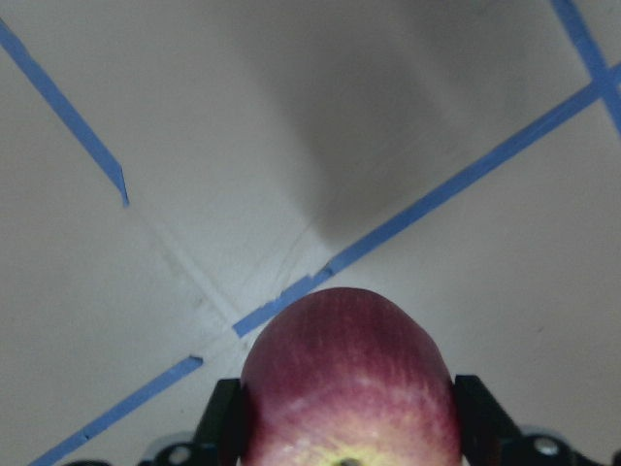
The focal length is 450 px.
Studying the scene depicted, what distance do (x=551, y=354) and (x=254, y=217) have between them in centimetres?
21.8

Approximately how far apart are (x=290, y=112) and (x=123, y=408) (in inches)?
9.27

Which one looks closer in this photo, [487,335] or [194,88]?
[194,88]

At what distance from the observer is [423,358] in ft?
0.477

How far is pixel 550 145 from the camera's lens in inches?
10.53

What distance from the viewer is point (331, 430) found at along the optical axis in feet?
0.424

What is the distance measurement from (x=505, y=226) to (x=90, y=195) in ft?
0.847

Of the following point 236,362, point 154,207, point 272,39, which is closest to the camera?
point 272,39

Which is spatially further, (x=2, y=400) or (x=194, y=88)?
(x=2, y=400)

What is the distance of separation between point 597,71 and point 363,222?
15.9 centimetres

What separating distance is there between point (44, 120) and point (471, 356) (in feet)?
1.013

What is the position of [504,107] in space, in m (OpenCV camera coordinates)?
(0.111, -0.073, 0.262)

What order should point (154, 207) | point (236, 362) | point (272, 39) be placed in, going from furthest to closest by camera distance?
point (236, 362)
point (154, 207)
point (272, 39)

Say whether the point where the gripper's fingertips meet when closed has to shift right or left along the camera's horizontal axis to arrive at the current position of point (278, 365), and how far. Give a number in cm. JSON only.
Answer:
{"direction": "left", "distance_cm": 2.2}

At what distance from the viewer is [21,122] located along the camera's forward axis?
0.269 metres

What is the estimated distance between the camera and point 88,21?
0.254 metres

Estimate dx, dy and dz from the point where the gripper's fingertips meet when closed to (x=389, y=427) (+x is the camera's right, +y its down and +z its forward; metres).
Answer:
(0.010, -0.002, -0.030)

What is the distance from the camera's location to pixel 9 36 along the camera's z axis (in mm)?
256

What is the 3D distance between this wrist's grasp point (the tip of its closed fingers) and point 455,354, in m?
0.168

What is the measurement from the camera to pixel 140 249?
0.289 metres

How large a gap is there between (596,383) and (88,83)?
380 millimetres

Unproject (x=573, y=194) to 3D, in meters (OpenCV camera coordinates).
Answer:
(0.159, -0.023, 0.275)

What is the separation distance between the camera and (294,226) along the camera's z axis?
0.929 ft

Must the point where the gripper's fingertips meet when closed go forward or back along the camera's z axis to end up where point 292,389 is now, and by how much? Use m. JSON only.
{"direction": "back", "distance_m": 0.025}

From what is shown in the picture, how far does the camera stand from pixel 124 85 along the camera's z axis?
26.3 centimetres

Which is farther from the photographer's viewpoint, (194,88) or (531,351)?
(531,351)

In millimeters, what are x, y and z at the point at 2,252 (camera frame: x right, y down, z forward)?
(-201, 13, 291)
